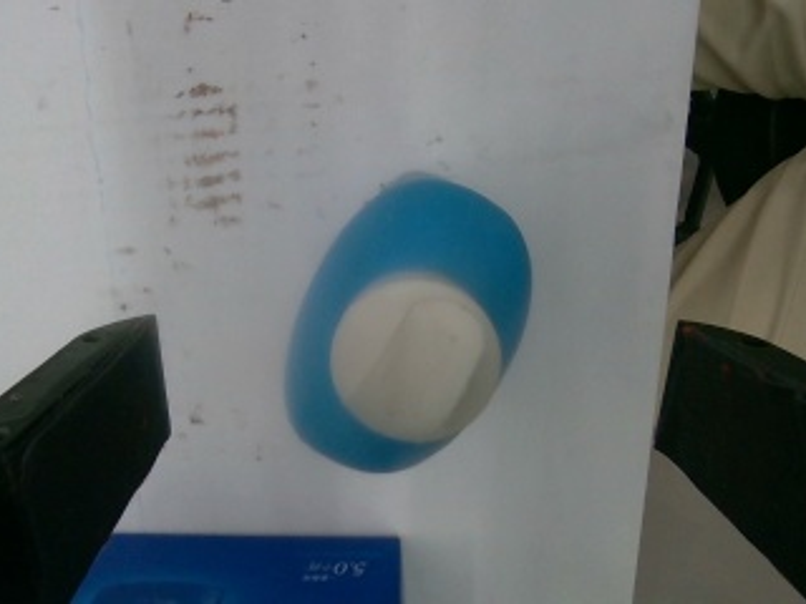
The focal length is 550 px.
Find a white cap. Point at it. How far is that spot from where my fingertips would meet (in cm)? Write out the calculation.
Where the fingertips would meet: at (402, 339), depth: about 11.4 cm
White cap: at (416, 361), depth: about 9.7 cm
Forward = object depth - fingertip depth = 9.7 - 11.4 = -1.7 cm
Right of the fingertips: about 0.1 cm
Down from the fingertips: about 0.3 cm
Straight-line distance = sqrt(forward^2 + right^2 + down^2) = sqrt((-1.7)^2 + 0.1^2 + 0.3^2) = 1.7 cm
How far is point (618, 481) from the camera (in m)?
0.31
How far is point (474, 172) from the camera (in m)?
0.28
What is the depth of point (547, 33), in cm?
27.2
